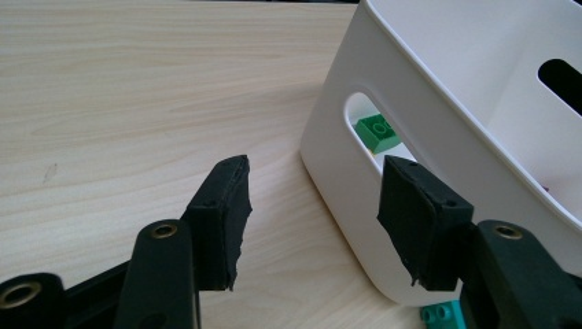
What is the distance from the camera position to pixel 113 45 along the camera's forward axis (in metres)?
0.291

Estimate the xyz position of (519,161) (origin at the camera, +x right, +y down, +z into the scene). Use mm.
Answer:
(253, -4, 327)

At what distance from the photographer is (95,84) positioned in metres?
0.261

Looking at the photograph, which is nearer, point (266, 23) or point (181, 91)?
point (181, 91)

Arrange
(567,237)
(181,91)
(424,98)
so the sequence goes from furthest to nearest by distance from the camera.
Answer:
1. (181,91)
2. (424,98)
3. (567,237)

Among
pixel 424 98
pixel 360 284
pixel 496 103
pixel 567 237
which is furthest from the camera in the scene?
pixel 496 103

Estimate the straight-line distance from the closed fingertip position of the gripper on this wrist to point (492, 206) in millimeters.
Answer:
74

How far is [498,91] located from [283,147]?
251 mm

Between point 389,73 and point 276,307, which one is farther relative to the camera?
point 276,307

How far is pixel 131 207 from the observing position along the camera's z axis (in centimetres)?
21.0

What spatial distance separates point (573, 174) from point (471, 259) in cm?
32.2

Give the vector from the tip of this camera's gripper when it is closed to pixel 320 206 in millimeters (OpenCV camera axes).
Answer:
(16, 28, 139)

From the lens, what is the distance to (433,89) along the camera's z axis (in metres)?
0.129

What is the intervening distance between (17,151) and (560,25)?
0.465 m

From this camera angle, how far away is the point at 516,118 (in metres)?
0.320

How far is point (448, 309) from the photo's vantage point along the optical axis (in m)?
0.205

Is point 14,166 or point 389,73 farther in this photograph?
point 14,166

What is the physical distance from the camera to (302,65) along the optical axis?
35.5 cm

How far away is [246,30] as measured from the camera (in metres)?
0.364

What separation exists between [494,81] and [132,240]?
381 millimetres

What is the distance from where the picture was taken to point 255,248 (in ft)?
0.716

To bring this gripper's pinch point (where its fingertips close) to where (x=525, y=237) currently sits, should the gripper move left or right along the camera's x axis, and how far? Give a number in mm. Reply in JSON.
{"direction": "right", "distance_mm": 42}

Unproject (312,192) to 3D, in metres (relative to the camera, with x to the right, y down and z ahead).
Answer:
(0.019, 0.024, 0.258)

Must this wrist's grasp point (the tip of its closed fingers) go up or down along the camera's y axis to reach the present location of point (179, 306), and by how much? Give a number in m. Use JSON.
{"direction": "down", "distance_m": 0.017}

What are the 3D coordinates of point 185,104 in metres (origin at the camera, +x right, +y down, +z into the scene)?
(-0.097, -0.055, 0.275)

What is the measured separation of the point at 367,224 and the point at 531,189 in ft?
0.340

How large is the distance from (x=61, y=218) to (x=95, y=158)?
0.164ft
